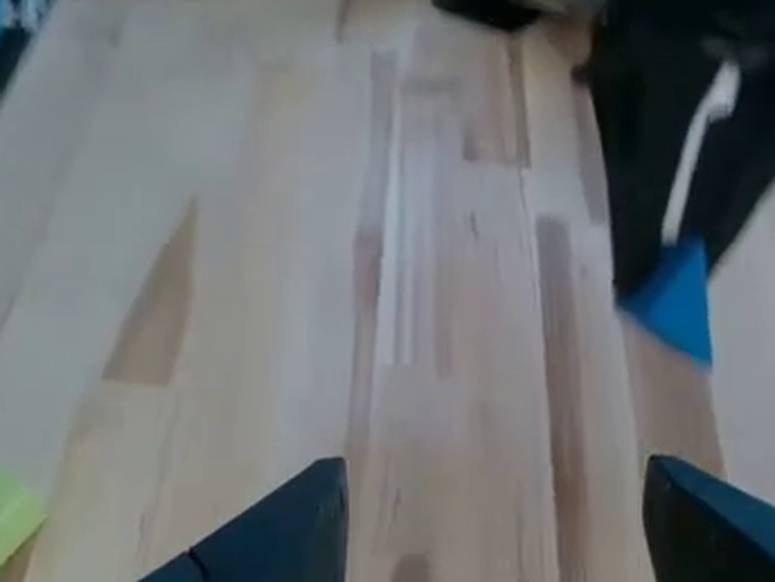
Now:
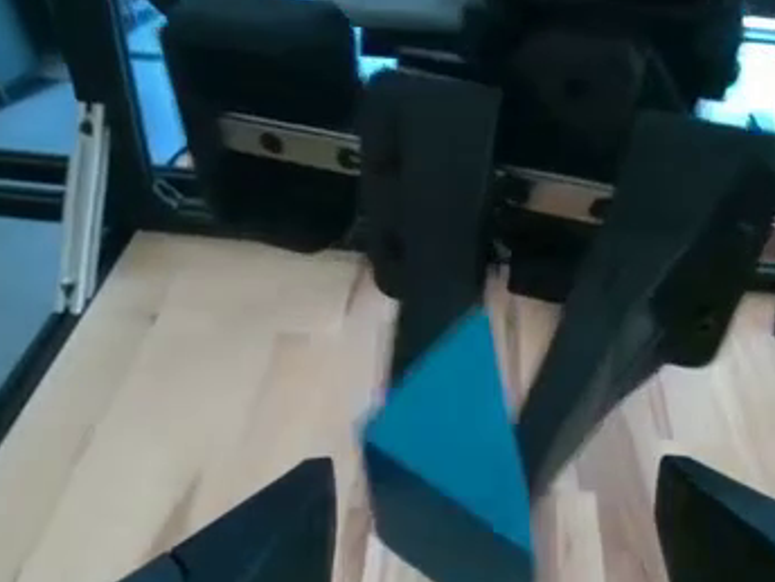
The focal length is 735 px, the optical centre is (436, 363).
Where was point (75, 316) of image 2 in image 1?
[28, 34]
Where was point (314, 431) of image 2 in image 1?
[311, 167]
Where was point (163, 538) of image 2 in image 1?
[166, 261]
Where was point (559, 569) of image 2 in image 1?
[574, 292]
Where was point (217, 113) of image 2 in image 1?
moved
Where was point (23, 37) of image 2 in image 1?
out of view
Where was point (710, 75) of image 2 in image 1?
moved
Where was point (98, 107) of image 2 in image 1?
out of view
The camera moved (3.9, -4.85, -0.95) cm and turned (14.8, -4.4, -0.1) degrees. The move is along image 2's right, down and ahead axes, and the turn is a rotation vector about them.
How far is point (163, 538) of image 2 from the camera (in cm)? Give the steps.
Same point in image 1: (166, 261)
Lens distortion: small
Without the rotation = (166, 261) rotated by (-14.8, 4.4, 0.1) degrees = (229, 452)
Shift in y = 452 − 538 = -86 px
Pixels from centre = 452 − 363 = 89 px
Depth = (focal length × move down − pixels from centre × move ahead) / shift = (735 × (-4.85) − 89 × (-0.95)) / (-86) = (-3564.75 − (-84.55)) / (-86) = -3480.2 / (-86) = 40.5 cm
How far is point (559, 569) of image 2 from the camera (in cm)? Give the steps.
Same point in image 1: (574, 292)
Lens distortion: small
Without the rotation = (574, 292) rotated by (-14.8, 4.4, 0.1) degrees = (635, 484)
Shift in y = 484 − 569 = -85 px
Pixels from centre = 484 − 363 = 121 px
Depth = (focal length × move down − pixels from centre × move ahead) / shift = (735 × (-4.85) − 121 × (-0.95)) / (-85) = (-3564.75 − (-114.95)) / (-85) = -3449.8 / (-85) = 40.6 cm
